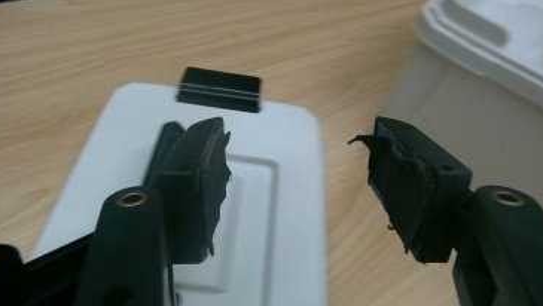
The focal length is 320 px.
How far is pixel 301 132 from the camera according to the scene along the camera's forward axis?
25.9 cm

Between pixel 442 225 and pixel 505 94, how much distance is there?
161mm

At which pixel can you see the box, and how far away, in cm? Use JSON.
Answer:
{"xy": [497, 64], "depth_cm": 18.4}

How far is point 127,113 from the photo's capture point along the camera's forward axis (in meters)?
0.251

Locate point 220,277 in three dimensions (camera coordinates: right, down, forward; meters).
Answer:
(-0.032, 0.078, 0.202)

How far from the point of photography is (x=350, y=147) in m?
0.298

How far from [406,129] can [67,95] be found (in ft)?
0.969

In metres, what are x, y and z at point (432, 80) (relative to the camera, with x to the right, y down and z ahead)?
(0.111, -0.050, 0.221)

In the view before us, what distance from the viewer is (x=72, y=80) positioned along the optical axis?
29.7cm

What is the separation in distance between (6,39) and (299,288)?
14.05 inches

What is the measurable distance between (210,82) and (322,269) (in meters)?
0.165

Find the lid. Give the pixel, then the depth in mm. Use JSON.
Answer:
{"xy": [277, 220], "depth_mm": 220}

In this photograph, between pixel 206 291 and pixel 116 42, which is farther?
pixel 116 42

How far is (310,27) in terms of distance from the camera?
0.394m

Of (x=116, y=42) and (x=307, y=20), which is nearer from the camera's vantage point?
(x=116, y=42)

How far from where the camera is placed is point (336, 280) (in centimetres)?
23.0

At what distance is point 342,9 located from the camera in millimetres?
426

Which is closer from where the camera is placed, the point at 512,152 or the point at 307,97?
the point at 512,152

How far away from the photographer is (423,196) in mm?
79
